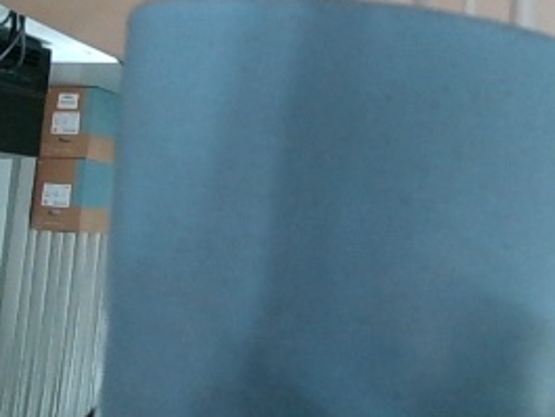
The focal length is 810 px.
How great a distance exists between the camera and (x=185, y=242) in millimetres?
100

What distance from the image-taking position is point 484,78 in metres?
0.091

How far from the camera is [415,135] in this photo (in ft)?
0.299

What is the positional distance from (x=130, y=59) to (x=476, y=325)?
0.058 metres

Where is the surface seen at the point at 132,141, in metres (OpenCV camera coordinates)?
(-0.019, -0.009, 0.110)

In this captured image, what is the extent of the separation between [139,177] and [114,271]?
15 millimetres

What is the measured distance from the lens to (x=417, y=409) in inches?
3.81

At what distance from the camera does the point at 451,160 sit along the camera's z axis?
0.092 metres

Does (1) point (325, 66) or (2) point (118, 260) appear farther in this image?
(2) point (118, 260)

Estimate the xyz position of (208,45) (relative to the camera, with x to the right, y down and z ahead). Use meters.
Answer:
(-0.008, -0.019, 0.097)

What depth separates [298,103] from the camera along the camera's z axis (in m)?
0.092

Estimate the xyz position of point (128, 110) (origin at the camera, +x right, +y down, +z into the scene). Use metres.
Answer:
(-0.020, -0.013, 0.112)

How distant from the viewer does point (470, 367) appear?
0.321ft

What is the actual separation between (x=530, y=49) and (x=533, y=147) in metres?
0.012

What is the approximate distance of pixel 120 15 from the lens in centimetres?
71.6

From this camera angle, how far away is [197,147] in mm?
98
